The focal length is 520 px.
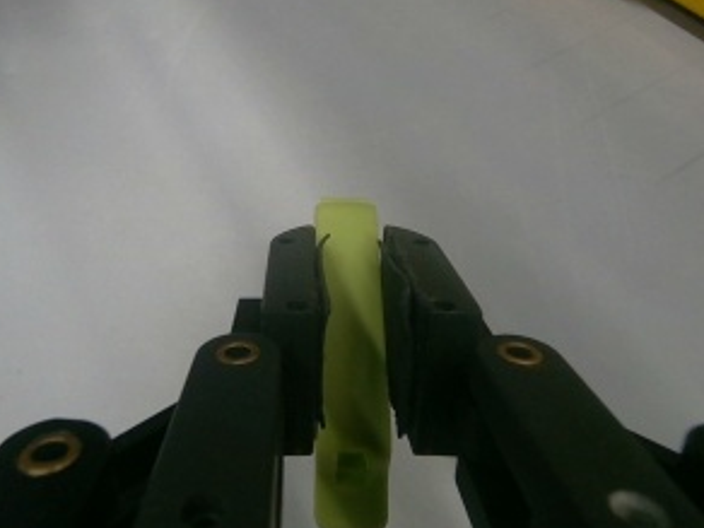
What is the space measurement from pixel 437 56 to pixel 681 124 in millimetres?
86

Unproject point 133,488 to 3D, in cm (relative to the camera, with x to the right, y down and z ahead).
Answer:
(-2.7, 2.8, 6.2)

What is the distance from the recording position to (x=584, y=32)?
0.208 m

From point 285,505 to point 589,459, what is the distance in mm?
79

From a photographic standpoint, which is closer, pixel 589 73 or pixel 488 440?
pixel 488 440

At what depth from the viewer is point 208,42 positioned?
199mm

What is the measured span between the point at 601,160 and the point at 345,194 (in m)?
0.084

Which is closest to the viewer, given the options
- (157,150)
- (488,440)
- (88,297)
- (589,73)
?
(488,440)

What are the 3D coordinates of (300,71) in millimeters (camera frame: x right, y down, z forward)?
(-20, -72, 193)

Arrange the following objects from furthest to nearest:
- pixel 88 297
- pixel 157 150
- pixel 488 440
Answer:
1. pixel 157 150
2. pixel 88 297
3. pixel 488 440

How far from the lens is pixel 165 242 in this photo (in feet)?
0.507

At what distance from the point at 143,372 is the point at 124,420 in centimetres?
1.3

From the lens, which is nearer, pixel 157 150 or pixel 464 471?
pixel 464 471

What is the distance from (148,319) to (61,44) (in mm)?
128

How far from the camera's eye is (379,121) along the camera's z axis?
182 millimetres

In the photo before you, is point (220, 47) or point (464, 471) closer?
point (464, 471)

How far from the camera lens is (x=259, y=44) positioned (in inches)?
7.84

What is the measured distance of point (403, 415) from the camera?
84 millimetres

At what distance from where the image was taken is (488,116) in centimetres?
18.5

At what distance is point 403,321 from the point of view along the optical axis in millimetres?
86

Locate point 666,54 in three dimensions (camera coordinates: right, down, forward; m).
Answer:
(0.116, -0.078, 0.203)

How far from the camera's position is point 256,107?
183 mm
